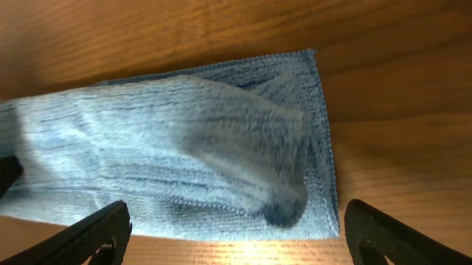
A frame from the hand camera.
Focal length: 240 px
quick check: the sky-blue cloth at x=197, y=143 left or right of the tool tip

Left

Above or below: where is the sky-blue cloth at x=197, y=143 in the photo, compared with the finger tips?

Above

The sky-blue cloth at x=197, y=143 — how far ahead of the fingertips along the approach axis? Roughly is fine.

2 in

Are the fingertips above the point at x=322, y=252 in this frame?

Yes

